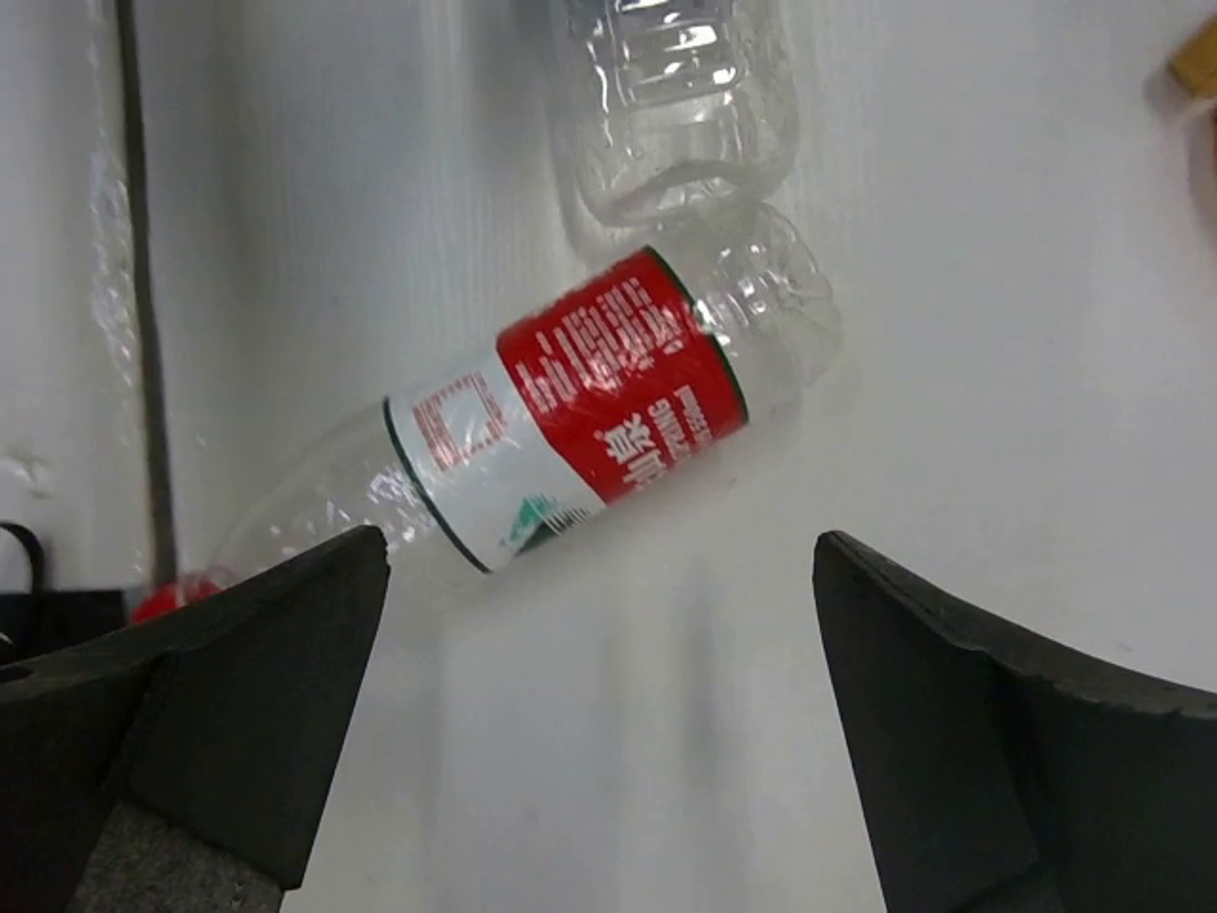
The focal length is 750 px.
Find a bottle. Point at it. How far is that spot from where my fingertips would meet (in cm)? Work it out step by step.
Where the fingertips would meet: pixel (596, 547), depth ~ 14.9 cm
Bottle: pixel (677, 113), depth ~ 25.5 cm
Ahead = object depth - fingertip depth = 25.5 - 14.9 = 10.6 cm
Right of the fingertips ~ 2.4 cm
Down from the fingertips ~ -13.5 cm
Total distance = sqrt(ahead**2 + right**2 + down**2) = sqrt(10.6**2 + 2.4**2 + (-13.5)**2) = 17.3 cm
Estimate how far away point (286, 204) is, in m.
0.251
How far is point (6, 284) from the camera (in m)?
0.245
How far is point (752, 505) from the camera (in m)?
0.265
